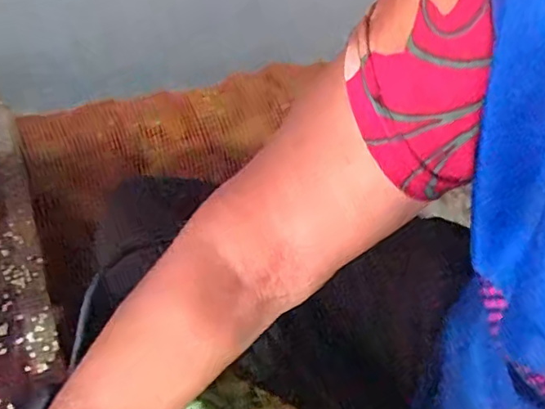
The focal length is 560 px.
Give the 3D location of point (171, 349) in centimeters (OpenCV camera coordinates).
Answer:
(-5.3, 7.6, 29.2)

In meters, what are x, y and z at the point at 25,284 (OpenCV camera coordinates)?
(-0.226, 0.073, 0.511)

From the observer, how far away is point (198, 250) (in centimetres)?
29.2

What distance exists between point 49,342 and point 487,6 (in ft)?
1.36

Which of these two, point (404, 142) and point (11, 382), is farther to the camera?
point (11, 382)

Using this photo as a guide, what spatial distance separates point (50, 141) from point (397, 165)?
53.9cm

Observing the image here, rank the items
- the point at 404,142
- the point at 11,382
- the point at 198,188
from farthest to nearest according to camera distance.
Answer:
the point at 198,188
the point at 11,382
the point at 404,142

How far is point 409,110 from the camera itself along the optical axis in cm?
24.6

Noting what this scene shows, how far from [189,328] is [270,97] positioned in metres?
0.55

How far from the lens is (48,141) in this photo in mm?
680

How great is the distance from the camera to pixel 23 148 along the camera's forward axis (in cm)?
66.7

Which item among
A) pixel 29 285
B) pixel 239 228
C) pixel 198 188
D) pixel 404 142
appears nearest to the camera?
pixel 404 142

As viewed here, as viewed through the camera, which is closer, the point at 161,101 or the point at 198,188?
the point at 161,101

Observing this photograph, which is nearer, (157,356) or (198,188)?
(157,356)

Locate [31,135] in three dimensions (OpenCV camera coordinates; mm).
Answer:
(-286, -82, 666)

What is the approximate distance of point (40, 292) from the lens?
1.653 ft

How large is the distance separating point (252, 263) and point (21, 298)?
0.986 feet

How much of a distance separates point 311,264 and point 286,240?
0.071 ft

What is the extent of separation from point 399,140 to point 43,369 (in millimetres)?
352

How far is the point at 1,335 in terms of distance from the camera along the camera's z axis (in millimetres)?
471

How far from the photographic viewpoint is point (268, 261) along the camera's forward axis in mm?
295

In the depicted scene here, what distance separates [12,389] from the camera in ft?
1.43

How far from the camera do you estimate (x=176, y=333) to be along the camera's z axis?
11.44 inches
